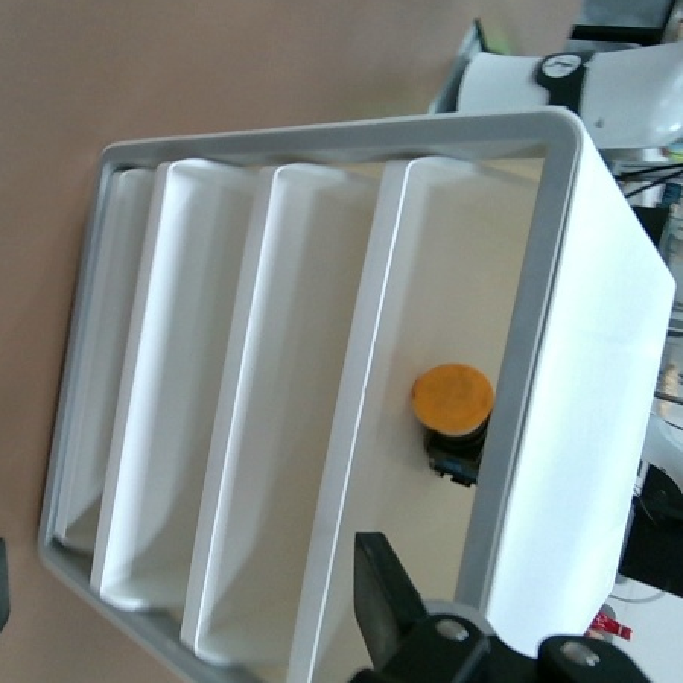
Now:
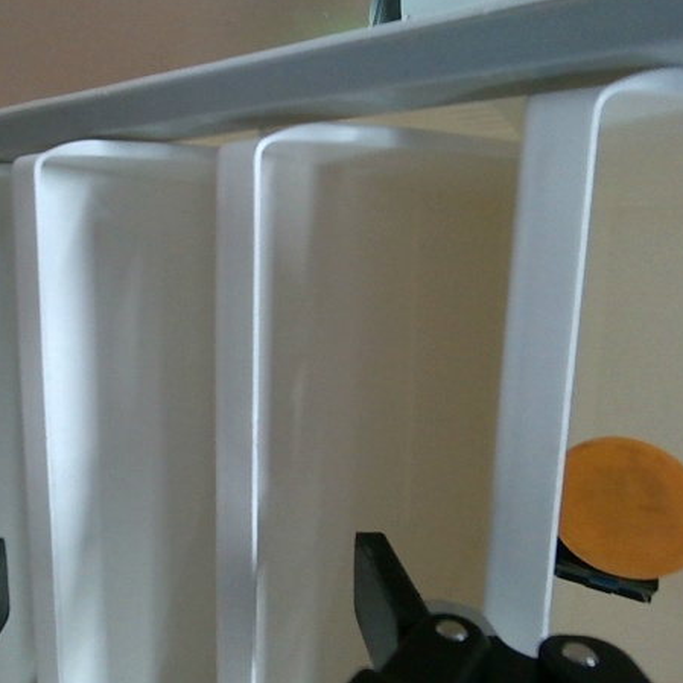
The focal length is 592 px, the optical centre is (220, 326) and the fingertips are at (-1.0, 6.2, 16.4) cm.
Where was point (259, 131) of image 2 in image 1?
[280, 164]
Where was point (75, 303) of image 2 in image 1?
[174, 247]
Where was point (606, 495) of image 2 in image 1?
[442, 390]
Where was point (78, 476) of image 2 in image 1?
[153, 364]
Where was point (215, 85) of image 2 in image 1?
[264, 139]
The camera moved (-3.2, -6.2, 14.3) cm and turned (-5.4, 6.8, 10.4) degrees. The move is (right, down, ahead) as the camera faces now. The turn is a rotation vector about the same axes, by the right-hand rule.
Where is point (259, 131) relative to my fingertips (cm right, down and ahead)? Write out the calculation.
In image 1: (280, 164)
Lens distortion: small
With the camera's turn undone = (280, 164) rotated by (5.4, -6.8, -10.4) degrees = (174, 101)
Shift in x = 174 - 259 = -85 px
Pixels from centre = 174 - 220 = -46 px
Depth = (focal length * move right - pixels from centre * move ahead) / shift = (592 * (-3.2) - (-46) * 14.3) / (-85) = (-1894.4 - (-657.8)) / (-85) = -1236.6 / (-85) = 14.5 cm
Right of the camera = (x - centre x) * depth / focal length = (259 - 220) * 14.5 / 592 = 1.0 cm
Down from the camera = (y - centre y) * depth / focal length = (131 - 326) * 14.5 / 592 = -4.8 cm
Offset = (right, down, depth) - fingertips = (1.0, -4.8, 14.5) - (-1.0, 6.2, 16.4) = (2.0, -11.0, -1.9) cm
Between the fingers? no
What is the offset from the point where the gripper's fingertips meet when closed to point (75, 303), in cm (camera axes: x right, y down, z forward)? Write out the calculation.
In image 1: (174, 247)
Lens distortion: small
With the camera's turn undone = (174, 247) rotated by (5.4, -6.8, -10.4) degrees = (82, 204)
Shift in y = 204 - 303 = -99 px
Pixels from centre = 204 - 326 = -122 px
Depth = (focal length * move down - pixels from centre * move ahead) / shift = (592 * (-6.2) - (-122) * 14.3) / (-99) = (-3670.4 - (-1744.6)) / (-99) = -1925.8 / (-99) = 19.5 cm
Right of the camera = (x - centre x) * depth / focal length = (75 - 220) * 19.5 / 592 = -4.8 cm
Down from the camera = (y - centre y) * depth / focal length = (303 - 326) * 19.5 / 592 = -0.8 cm
Offset = (right, down, depth) - fingertips = (-4.8, -0.8, 19.5) - (-1.0, 6.2, 16.4) = (-3.8, -7.0, 3.1) cm
Between the fingers? no
